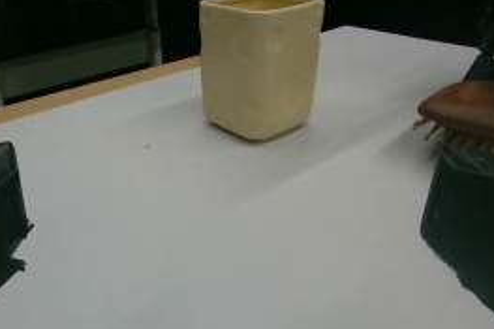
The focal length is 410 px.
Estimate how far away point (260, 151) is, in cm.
34.2
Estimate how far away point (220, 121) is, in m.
0.36
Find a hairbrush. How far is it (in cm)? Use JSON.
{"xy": [491, 109], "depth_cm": 29.5}
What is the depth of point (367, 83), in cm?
46.6
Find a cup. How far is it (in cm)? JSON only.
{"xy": [260, 61], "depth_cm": 30.8}
